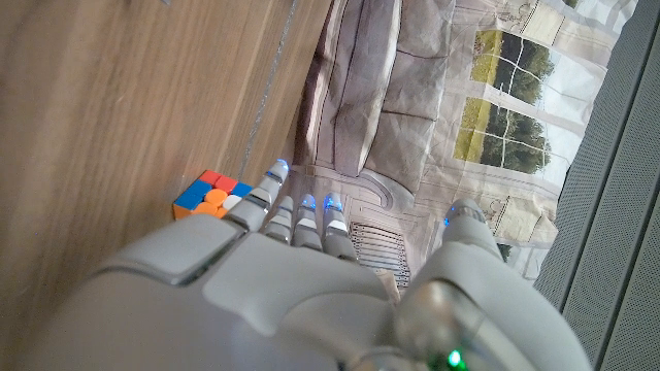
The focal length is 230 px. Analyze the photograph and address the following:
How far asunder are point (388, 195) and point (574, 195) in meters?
1.206

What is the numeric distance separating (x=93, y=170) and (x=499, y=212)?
0.758 m

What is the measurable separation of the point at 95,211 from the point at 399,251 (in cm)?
60.4

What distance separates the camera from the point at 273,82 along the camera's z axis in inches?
14.58

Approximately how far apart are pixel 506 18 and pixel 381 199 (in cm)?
60.5

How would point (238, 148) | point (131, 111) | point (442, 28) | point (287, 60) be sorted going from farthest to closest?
point (442, 28) → point (287, 60) → point (238, 148) → point (131, 111)

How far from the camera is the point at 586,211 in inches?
46.62

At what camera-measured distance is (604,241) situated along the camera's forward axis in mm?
1139

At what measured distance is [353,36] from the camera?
2.112 feet

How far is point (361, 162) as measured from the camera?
645 millimetres

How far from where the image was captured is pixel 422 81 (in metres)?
0.630

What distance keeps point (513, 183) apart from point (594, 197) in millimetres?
1054

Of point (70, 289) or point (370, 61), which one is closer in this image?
point (70, 289)

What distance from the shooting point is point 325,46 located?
0.620m

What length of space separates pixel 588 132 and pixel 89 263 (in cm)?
181.4

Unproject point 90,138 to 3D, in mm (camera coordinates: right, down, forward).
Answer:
(-129, -27, 121)

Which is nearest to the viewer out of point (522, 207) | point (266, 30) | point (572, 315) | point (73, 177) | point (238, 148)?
point (73, 177)

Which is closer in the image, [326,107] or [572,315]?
[326,107]

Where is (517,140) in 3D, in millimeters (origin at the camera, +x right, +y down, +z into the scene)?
(487, -131, 611)

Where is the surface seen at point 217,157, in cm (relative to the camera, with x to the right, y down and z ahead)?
(-13.6, -3.9, 26.5)

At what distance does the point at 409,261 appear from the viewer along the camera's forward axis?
25.12 inches

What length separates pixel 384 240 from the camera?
1.996 feet

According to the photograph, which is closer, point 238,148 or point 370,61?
point 238,148
